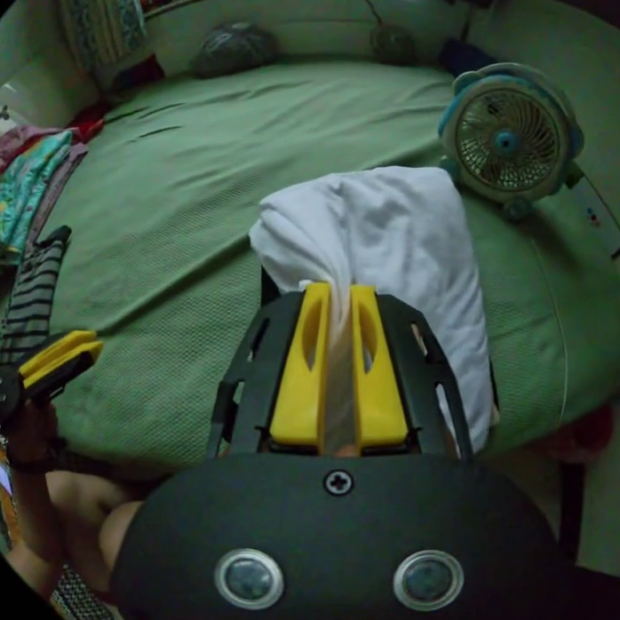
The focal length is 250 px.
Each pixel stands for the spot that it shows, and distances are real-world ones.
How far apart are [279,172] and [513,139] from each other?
1.675 ft

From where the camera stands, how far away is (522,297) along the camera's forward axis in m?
0.368

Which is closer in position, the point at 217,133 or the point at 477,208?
the point at 477,208

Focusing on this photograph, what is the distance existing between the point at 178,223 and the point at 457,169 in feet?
2.100

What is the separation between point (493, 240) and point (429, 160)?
259mm

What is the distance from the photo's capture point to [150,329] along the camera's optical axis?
42.0 centimetres

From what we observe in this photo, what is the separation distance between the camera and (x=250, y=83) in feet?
2.649

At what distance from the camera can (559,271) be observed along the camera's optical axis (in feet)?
1.222

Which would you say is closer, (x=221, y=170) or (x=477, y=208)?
(x=477, y=208)

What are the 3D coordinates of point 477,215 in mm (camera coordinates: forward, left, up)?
(442, -363, 208)

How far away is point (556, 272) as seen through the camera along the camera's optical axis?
372mm

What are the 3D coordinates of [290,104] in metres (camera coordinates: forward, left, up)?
(0.681, 0.091, 0.694)

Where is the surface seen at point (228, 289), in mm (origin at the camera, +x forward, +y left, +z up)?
(426, 142, 35)

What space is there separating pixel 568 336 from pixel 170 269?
0.812 metres

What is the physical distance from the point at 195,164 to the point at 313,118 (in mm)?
374

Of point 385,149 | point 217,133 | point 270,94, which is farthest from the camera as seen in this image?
point 270,94

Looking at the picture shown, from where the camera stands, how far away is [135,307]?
429 millimetres

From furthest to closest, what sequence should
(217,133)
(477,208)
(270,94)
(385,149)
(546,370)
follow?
(270,94), (217,133), (385,149), (477,208), (546,370)

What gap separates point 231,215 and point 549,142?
26.59 inches

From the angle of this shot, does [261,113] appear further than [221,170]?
Yes

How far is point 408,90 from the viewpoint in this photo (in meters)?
0.699

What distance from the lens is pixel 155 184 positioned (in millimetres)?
557

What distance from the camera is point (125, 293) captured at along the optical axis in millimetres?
444
